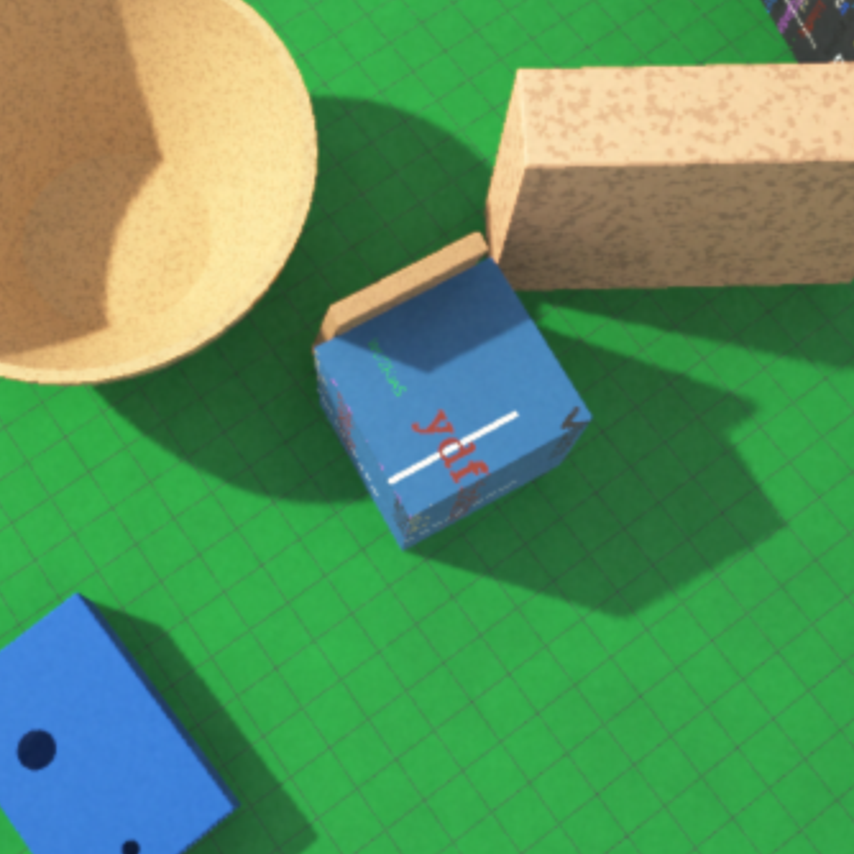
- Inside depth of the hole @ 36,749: 12 millimetres
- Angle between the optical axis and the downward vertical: 15°
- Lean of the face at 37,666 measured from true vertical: 90°
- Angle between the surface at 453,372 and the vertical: 90°
